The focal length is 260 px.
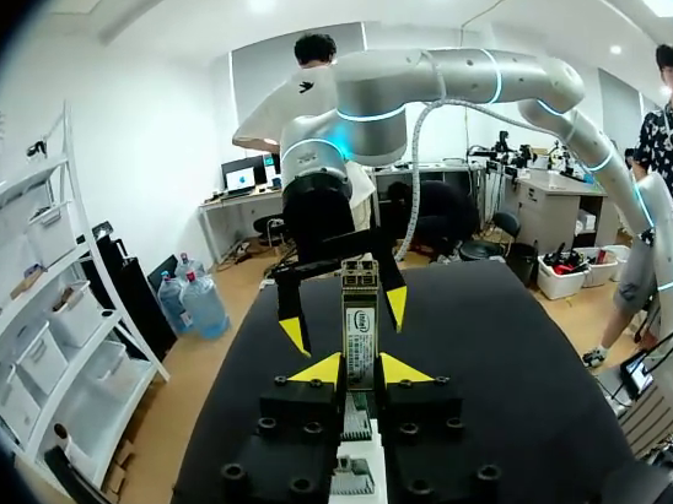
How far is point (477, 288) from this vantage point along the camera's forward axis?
0.541 metres

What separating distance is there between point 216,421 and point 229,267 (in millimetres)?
2615

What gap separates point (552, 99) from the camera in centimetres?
27.8

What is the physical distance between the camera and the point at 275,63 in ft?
7.923

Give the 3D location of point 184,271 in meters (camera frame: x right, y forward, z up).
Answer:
(-1.243, 1.848, -0.151)

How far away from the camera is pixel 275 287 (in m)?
0.708

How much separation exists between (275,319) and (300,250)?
346 mm

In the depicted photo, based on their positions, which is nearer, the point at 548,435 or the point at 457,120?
the point at 548,435

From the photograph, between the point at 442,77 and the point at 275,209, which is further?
the point at 275,209

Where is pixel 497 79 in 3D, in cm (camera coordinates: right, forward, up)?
(22.8, 26.0, 25.9)

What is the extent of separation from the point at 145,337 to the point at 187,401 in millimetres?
578

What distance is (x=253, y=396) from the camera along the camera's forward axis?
15.01 inches

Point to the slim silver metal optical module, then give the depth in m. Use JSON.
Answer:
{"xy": [361, 314], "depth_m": 0.105}

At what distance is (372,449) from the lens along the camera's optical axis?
0.879 feet

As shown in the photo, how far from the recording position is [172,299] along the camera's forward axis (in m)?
1.631

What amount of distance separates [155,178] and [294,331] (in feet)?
8.240

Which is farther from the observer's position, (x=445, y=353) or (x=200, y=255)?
(x=200, y=255)

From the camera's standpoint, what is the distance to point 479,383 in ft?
1.069
